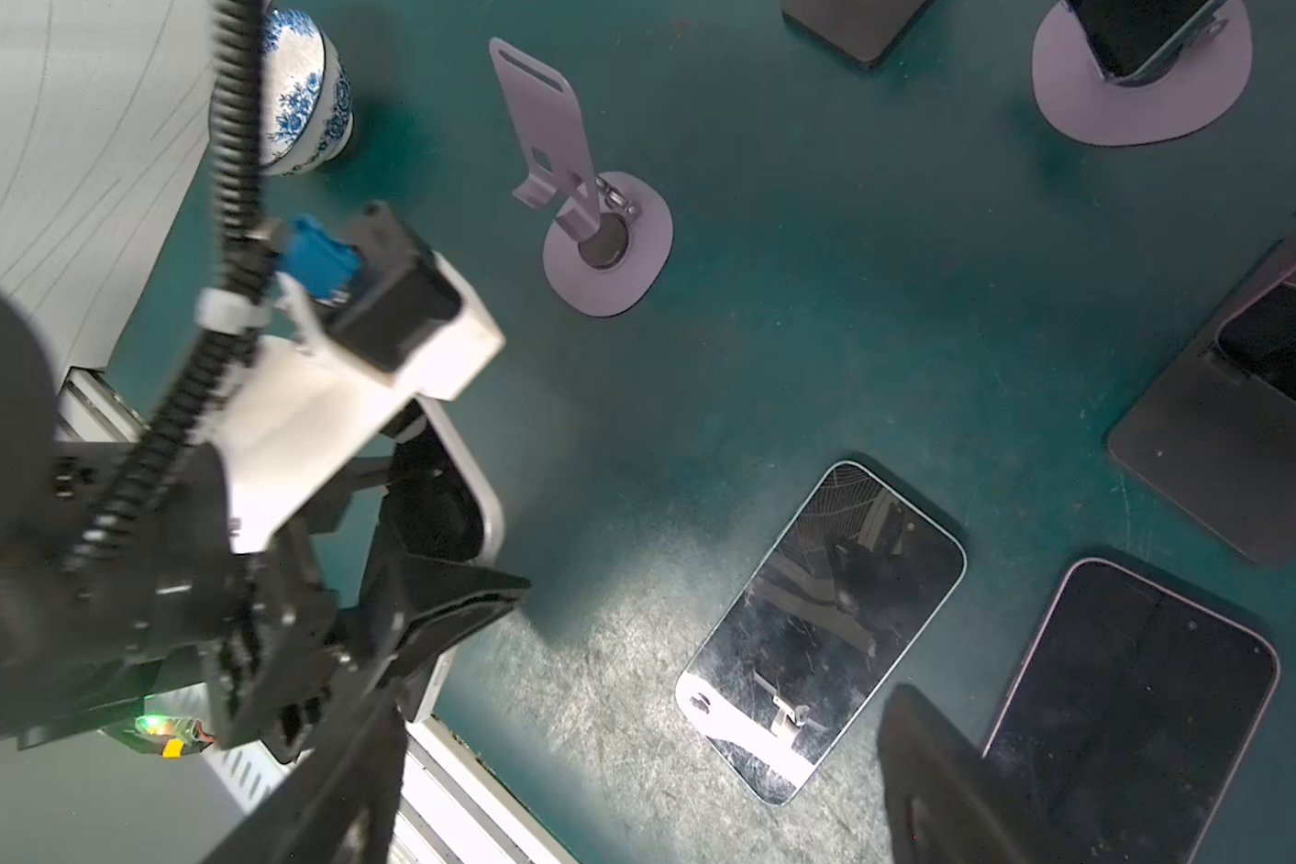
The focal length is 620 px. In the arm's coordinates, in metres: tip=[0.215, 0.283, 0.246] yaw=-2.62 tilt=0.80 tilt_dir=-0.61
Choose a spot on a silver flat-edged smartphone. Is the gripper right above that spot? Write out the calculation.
Silver flat-edged smartphone: at (858, 575)
Spot straight below the gripper: (823, 589)
Error right in the image ~ 0.016 m
Error up in the image ~ 0.006 m
Image right, in the arm's axes = (cos(yaw), sin(yaw)) = (cos(-2.62), sin(-2.62)) = (-0.867, -0.498)
Image up, in the arm's axes = (-sin(yaw), cos(yaw)) = (0.498, -0.867)
Move = error right * image right + error up * image up = 0.016 * (-0.867, -0.498) + 0.006 * (0.498, -0.867) = (-0.011, -0.013) m
New position = tip + move = (0.215, 0.283) + (-0.011, -0.013) = (0.204, 0.270) m
Length of the move = sqrt((-0.011)**2 + (-0.013)**2) = 0.017 m
Lined up (within 0.02 m)? 0.017 < 0.02, so yes
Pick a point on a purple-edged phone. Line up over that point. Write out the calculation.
Purple-edged phone: at (1145, 681)
Spot straight below the gripper: (823, 589)
Error right in the image ~ 0.120 m
Error up in the image ~ -0.031 m
Image right, in the arm's axes = (cos(yaw), sin(yaw)) = (cos(-2.62), sin(-2.62)) = (-0.867, -0.498)
Image up, in the arm's axes = (-sin(yaw), cos(yaw)) = (0.498, -0.867)
Move = error right * image right + error up * image up = 0.120 * (-0.867, -0.498) + (-0.031) * (0.498, -0.867) = (-0.119, -0.033) m
New position = tip + move = (0.215, 0.283) + (-0.119, -0.033) = (0.096, 0.250) m
Length of the move = sqrt((-0.119)**2 + (-0.033)**2) = 0.123 m
Lined up already (within 0.02 m)? 0.123 >= 0.02, so no
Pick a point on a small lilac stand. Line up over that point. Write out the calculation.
Small lilac stand: at (564, 181)
Spot straight below the gripper: (823, 589)
Error right in the image ~ -0.105 m
Error up in the image ~ 0.189 m
Image right, in the arm's axes = (cos(yaw), sin(yaw)) = (cos(-2.62), sin(-2.62)) = (-0.867, -0.498)
Image up, in the arm's axes = (-sin(yaw), cos(yaw)) = (0.498, -0.867)
Move = error right * image right + error up * image up = -0.105 * (-0.867, -0.498) + 0.189 * (0.498, -0.867) = (0.185, -0.112) m
New position = tip + move = (0.215, 0.283) + (0.185, -0.112) = (0.400, 0.171) m
Length of the move = sqrt(0.185**2 + (-0.112)**2) = 0.216 m
Lined up already (within 0.02 m)? 0.216 >= 0.02, so no
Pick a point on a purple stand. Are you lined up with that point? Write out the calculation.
Purple stand: at (1102, 112)
Spot straight below the gripper: (823, 589)
Error right in the image ~ 0.142 m
Error up in the image ~ 0.202 m
Image right, in the arm's axes = (cos(yaw), sin(yaw)) = (cos(-2.62), sin(-2.62)) = (-0.867, -0.498)
Image up, in the arm's axes = (-sin(yaw), cos(yaw)) = (0.498, -0.867)
Move = error right * image right + error up * image up = 0.142 * (-0.867, -0.498) + 0.202 * (0.498, -0.867) = (-0.023, -0.246) m
New position = tip + move = (0.215, 0.283) + (-0.023, -0.246) = (0.192, 0.037) m
Length of the move = sqrt((-0.023)**2 + (-0.246)**2) = 0.247 m
Lined up (within 0.02 m)? 0.247 >= 0.02, so no
